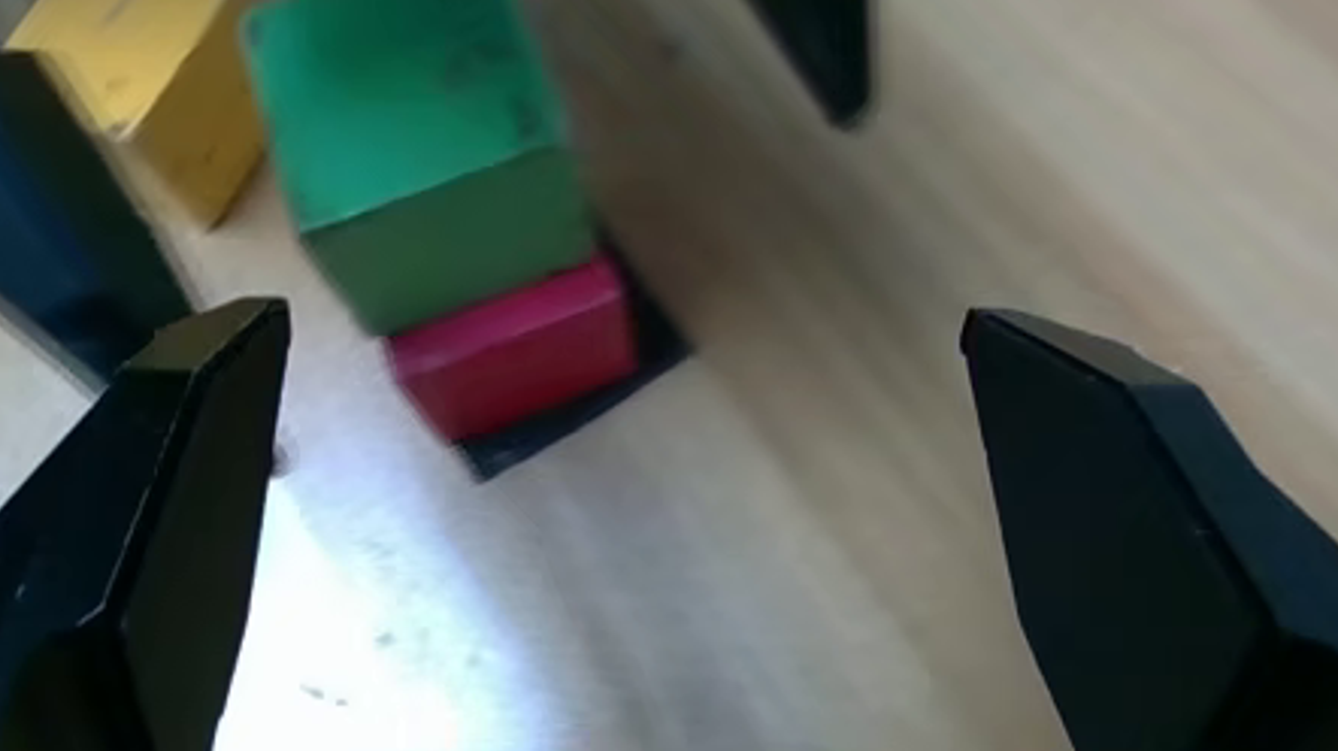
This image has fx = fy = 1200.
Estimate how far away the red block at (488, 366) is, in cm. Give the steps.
True size ≈ 4.0 cm
Opposite edges: (409, 398), (631, 309)
Size in the image = √((631 − 409)² + (398 − 309)²) = 239 px
Depth = focal length × true size / size in the image = 1200 × 4.0 / 239 = 20.1 cm
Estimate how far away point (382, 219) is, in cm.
16.8
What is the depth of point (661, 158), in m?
0.251
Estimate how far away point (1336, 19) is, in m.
0.236
